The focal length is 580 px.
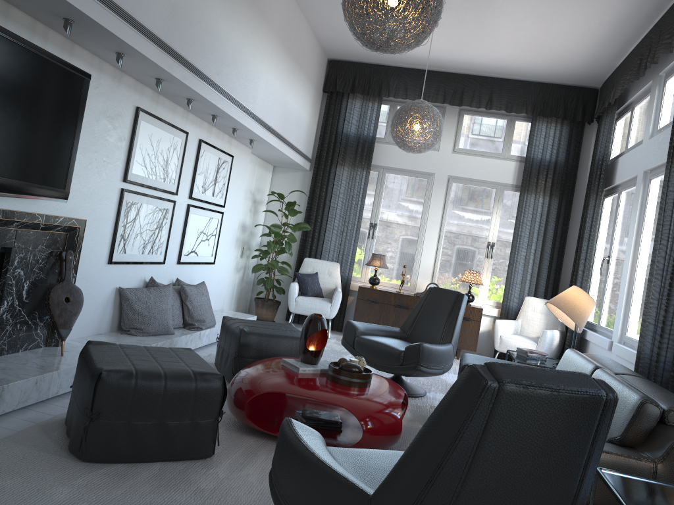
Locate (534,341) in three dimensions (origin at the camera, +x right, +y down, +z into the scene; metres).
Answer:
(2.02, 1.16, 5.99)

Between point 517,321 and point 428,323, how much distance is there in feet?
7.19

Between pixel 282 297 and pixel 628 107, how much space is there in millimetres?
4417

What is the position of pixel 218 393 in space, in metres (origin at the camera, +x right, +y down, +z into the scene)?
(-0.51, 0.72, 2.54)

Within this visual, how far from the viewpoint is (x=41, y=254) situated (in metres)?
3.22

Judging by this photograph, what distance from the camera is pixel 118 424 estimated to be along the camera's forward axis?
233 centimetres

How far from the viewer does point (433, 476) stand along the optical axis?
128cm

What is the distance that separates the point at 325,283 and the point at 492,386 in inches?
226

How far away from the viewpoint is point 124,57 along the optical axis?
11.1 ft

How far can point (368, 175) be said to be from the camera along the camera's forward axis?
7.07 metres

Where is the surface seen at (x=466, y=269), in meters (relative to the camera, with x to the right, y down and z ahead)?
(1.46, 0.46, 6.55)

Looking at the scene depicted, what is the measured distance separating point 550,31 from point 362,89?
240 centimetres

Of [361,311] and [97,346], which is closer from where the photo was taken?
[97,346]

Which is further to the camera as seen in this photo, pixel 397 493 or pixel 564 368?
pixel 564 368

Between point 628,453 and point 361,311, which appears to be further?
point 361,311

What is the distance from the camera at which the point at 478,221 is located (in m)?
6.96

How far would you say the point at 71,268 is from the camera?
3.37m

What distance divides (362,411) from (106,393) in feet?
3.85

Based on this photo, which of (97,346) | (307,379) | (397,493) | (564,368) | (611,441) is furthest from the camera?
(564,368)

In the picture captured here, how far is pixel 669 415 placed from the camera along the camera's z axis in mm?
2294

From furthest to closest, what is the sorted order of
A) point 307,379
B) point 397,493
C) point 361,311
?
1. point 361,311
2. point 307,379
3. point 397,493

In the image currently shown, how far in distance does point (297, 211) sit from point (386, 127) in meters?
1.60

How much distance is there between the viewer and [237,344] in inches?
151
